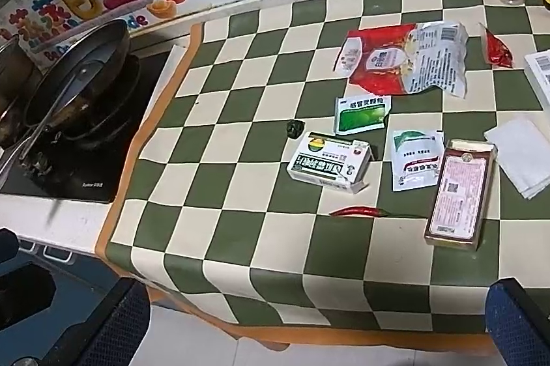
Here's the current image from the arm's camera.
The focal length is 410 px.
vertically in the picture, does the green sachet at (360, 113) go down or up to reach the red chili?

down

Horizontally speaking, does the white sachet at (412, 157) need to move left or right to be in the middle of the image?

left

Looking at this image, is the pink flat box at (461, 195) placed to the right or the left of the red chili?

right

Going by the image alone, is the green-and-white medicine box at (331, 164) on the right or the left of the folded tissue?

left

